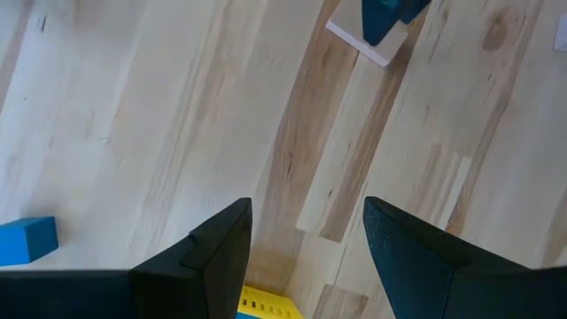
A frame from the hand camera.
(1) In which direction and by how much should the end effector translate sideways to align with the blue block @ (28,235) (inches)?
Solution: 8.3 in left, more or less.
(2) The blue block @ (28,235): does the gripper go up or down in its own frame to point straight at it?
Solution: The gripper should go down.
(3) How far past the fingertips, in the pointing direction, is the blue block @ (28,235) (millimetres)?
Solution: Still 92 mm.
